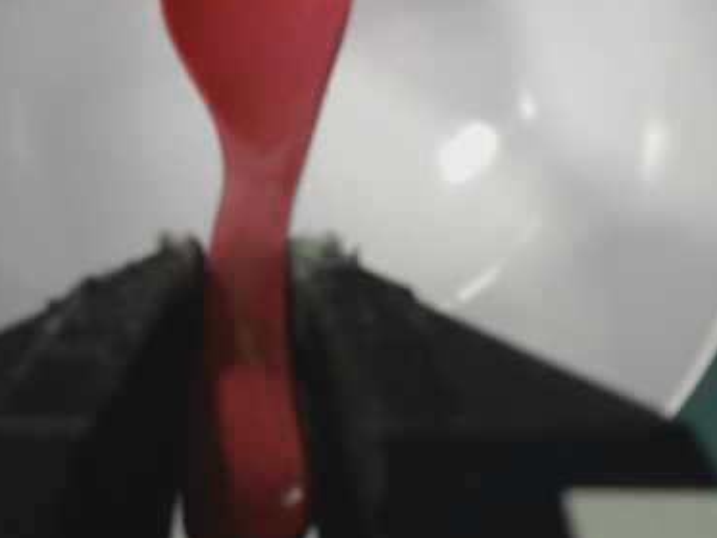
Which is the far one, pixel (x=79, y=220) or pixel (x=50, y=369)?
pixel (x=79, y=220)
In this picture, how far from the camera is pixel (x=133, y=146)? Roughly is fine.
about 26 cm
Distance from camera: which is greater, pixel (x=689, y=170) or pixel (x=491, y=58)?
pixel (x=491, y=58)
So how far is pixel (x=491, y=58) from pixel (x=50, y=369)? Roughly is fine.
about 17 cm
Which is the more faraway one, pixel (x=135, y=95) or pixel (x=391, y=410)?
pixel (x=135, y=95)
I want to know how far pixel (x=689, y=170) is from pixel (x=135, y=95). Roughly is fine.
about 11 cm
